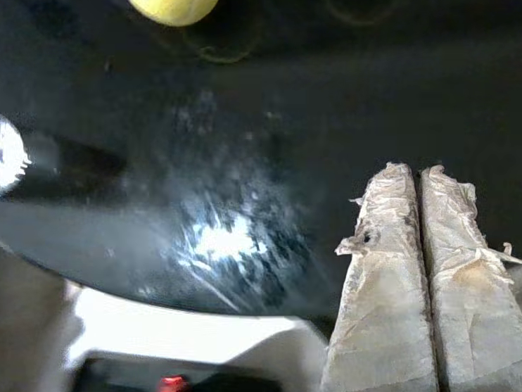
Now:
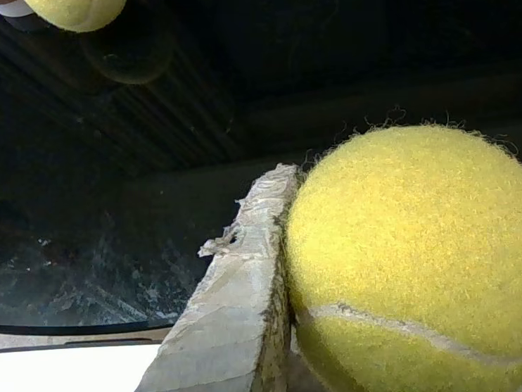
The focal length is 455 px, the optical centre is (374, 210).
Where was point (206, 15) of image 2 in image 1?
[297, 12]
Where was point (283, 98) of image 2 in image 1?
[369, 114]
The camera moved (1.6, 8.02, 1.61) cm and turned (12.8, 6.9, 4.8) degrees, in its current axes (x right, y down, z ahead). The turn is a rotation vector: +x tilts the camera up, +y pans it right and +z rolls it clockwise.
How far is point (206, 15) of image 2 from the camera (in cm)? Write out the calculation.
Same point in image 1: (297, 12)
Lens distortion: small
With the camera's turn undone = (297, 12) rotated by (-12.8, -6.9, -4.8) degrees = (234, 129)
Shift in y = 129 - 15 = 114 px
Pixels from centre = 129 - 210 = -81 px
Depth = (focal length × move down - pixels from centre × move ahead) / shift = (455 × 8.02 - (-81) × 1.61) / 114 = (3649.1 - (-130.41)) / 114 = 3779.51 / 114 = 33.2 cm
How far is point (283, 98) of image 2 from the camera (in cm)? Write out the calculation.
Same point in image 1: (369, 114)
Lens distortion: small
With the camera's turn undone = (369, 114) rotated by (-12.8, -6.9, -4.8) degrees = (311, 220)
Shift in y = 220 - 98 = 122 px
Pixels from centre = 220 - 210 = 10 px
Depth = (focal length × move down - pixels from centre × move ahead) / shift = (455 × 8.02 - 10 × 1.61) / 122 = (3649.1 - 16.1) / 122 = 3633 / 122 = 29.8 cm
